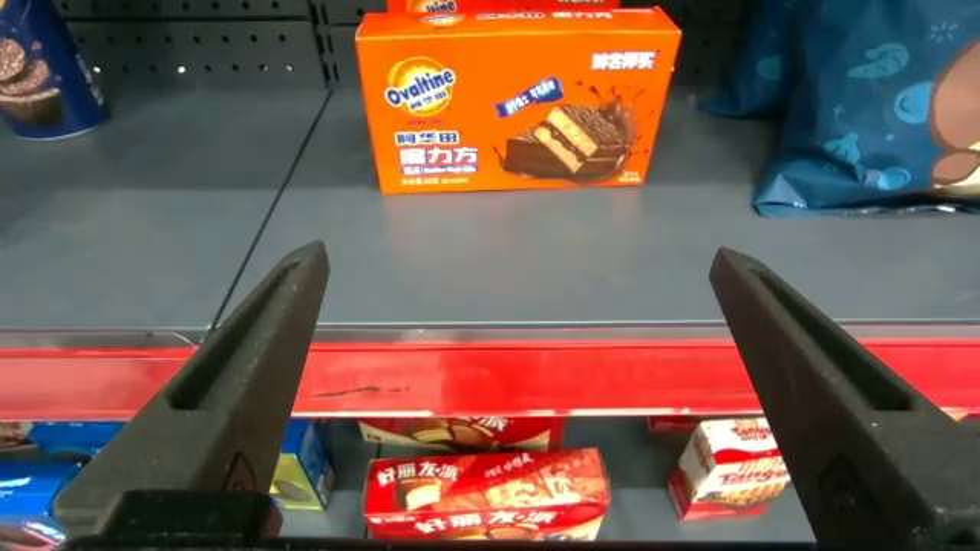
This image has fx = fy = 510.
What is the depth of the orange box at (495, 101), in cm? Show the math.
Physical size ≈ 17.4 cm
Endpoints: (364, 104), (663, 98)
Apparent size = sqrt((663 - 364)^2 + (104 - 98)^2) = 299 px
Depth = focal length * physical size / apparent size = 510 * 17.4 / 299 = 29.7 cm
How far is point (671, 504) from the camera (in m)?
0.574
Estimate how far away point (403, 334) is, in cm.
24.8
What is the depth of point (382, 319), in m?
0.253
